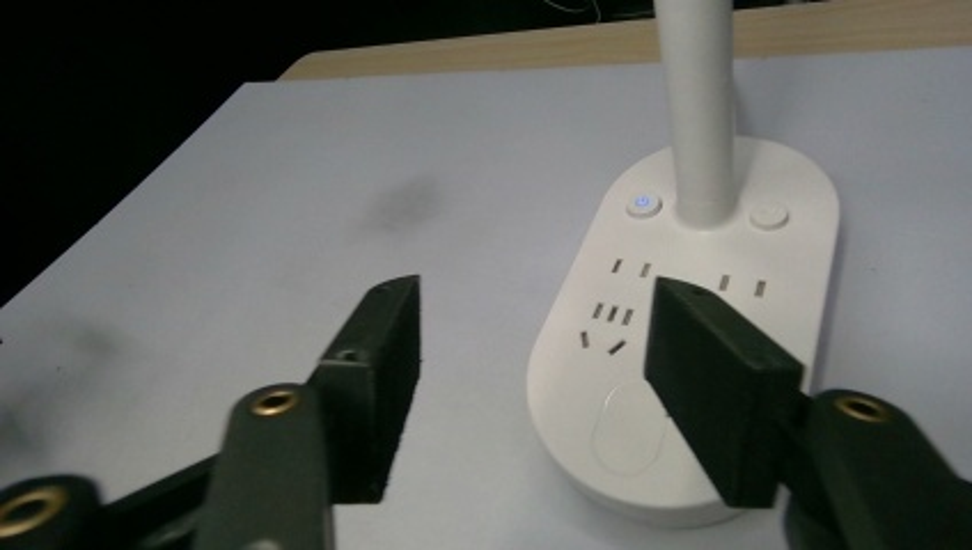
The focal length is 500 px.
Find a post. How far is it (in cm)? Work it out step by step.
Location: (698, 104)
Opposite edges: (671, 113), (735, 112)
Size in pixels = sqrt((735 - 671)^2 + (113 - 112)^2) = 64 px
True size: about 2.2 cm
Depth = focal length * true size / size in pixels = 500 * 2.2 / 64 = 17.2 cm
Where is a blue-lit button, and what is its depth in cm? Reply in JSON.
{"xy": [645, 205], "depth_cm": 22.9}
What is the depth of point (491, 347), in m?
0.252
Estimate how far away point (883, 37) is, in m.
0.306
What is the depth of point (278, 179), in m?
0.448
